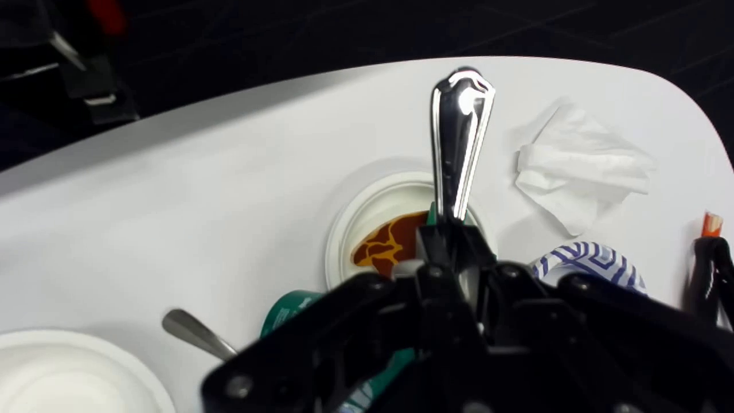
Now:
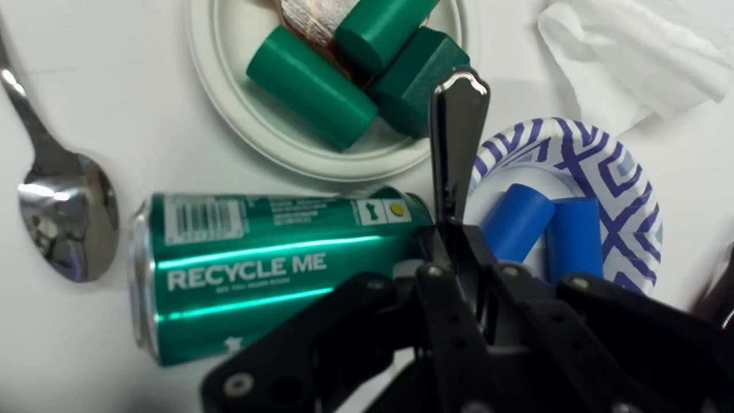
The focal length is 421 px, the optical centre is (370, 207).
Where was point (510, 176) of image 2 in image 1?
hidden
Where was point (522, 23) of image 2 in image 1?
[506, 185]
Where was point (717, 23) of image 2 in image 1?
[626, 108]
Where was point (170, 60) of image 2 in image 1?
hidden
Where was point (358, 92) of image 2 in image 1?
hidden
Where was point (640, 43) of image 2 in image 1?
[584, 178]
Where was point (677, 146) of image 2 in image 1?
[632, 201]
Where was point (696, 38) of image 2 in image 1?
[617, 159]
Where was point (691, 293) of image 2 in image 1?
[679, 288]
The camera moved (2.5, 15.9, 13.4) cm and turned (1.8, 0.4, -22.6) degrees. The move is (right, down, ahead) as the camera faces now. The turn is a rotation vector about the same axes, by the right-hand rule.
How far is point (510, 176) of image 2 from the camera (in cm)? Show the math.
Same point in image 1: hidden, so can't triangulate
Estimated depth ≈ 26.4 cm
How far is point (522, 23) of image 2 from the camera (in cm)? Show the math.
Same point in image 1: (506, 185)
Lens distortion: small
Corrected for the turn = (506, 185) rotated by (-1.8, -0.4, 22.6) degrees = (498, 251)
Parallax in y = 251 − 23 = 228 px
Pixels from centre = 251 − 207 = 44 px
Depth = (focal length × move down − pixels from centre × move ahead) / parallax = (421 × 15.9 − 44 × 13.4) / 228 = (6693.9 − 589.6) / 228 = 6104.3 / 228 = 26.8 cm
